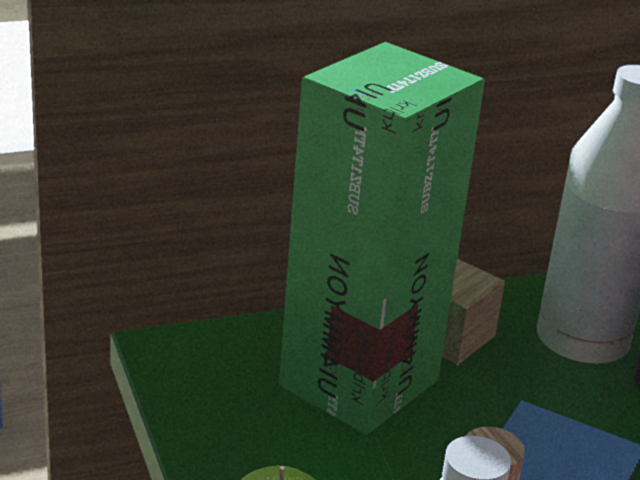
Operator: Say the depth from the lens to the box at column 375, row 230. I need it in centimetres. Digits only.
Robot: 72.8
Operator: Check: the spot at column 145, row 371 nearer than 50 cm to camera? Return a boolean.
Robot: false
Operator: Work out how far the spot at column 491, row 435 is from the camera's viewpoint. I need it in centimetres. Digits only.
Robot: 69.8
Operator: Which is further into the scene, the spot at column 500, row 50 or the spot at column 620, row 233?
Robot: spot at column 500, row 50
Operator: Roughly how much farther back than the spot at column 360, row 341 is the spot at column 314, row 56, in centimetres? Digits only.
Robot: 32.5
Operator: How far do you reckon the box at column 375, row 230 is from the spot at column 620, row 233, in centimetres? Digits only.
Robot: 19.1
